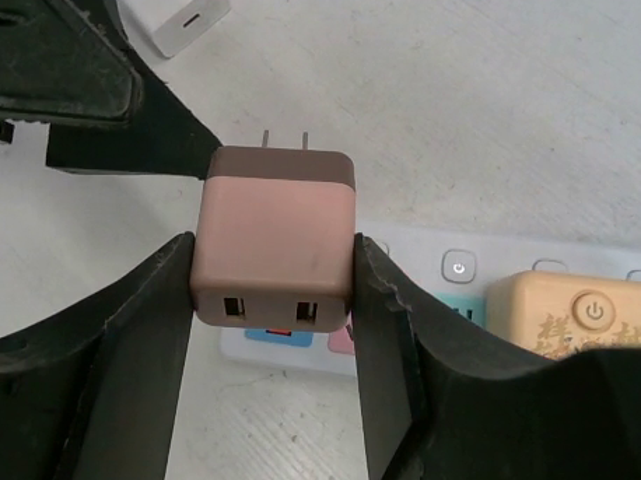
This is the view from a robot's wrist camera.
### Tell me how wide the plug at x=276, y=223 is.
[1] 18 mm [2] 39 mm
2

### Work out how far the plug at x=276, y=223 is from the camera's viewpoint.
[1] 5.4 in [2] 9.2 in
1

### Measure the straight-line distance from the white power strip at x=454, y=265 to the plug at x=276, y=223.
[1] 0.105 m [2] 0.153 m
2

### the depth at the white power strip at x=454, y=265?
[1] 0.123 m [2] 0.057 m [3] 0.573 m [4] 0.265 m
4

